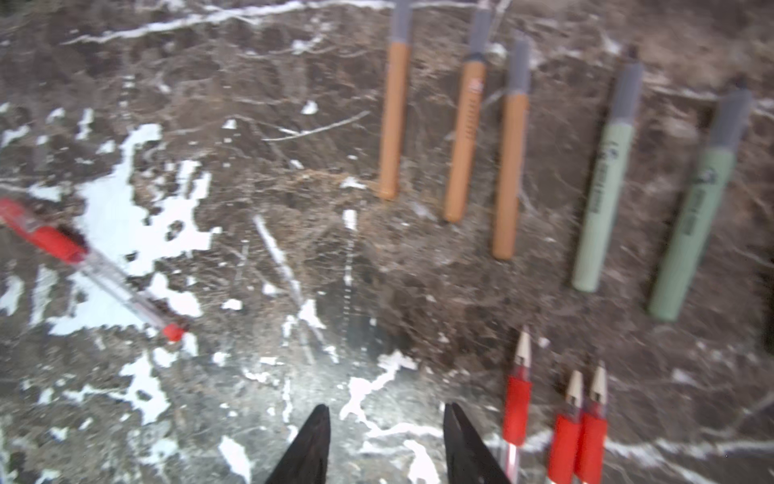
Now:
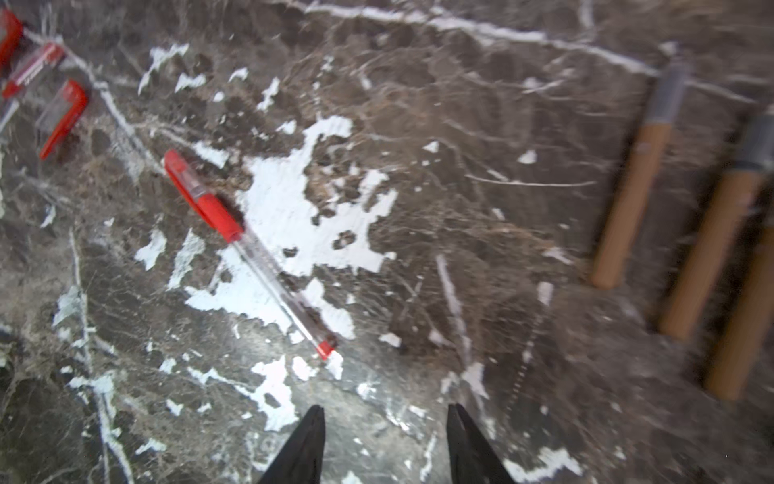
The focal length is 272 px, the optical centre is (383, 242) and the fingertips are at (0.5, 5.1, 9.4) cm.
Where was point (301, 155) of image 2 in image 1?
[123, 167]
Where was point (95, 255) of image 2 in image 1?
out of view
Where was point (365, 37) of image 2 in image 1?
[156, 49]
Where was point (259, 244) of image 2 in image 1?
[103, 258]
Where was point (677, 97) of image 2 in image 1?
[406, 17]
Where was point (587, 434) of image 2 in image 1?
[413, 330]
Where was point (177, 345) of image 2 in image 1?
[51, 374]
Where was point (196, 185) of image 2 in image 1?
[30, 223]
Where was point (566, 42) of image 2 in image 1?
[318, 2]
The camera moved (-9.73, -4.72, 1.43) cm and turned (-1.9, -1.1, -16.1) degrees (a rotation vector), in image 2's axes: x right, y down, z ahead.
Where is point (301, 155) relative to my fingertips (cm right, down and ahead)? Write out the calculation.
In image 1: (123, 167)
Lens distortion: small
Without the rotation = (123, 167) rotated by (1.9, 1.1, 16.1) degrees = (161, 90)
Shift in x = 161 − 301 = -140 px
Pixels from centre = 161 − 383 = -222 px
Depth = (focal length × move right − pixels from centre × move ahead) ÷ shift = (272 × (-9.73) − (-222) × 1.43) ÷ (-140) = (-2646.56 − (-317.46)) ÷ (-140) = -2329.1 ÷ (-140) = 16.6 cm
Right of the camera ≈ -5.0 cm
Down from the camera ≈ -5.0 cm
Offset = (right, down, depth) − fingertips = (-5.0, -5.0, 16.6) − (0.5, 5.1, 9.4) = (-5.5, -10.1, 7.2) cm
Between the fingers? no
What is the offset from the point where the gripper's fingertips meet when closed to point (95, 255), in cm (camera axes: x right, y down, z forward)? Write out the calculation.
In image 1: out of view, so can't triangulate
Estimated depth ≈ 17.5 cm
Right of the camera = (x − centre x) × depth ÷ focal length = (95 − 383) × 17.5 ÷ 272 = -18.5 cm
Down from the camera = (y − centre y) × depth ÷ focal length = (255 − 242) × 17.5 ÷ 272 = 0.8 cm
Offset = (right, down, depth) − fingertips = (-18.5, 0.8, 17.5) − (0.5, 5.1, 9.4) = (-19.0, -4.3, 8.1) cm
Between the fingers? no
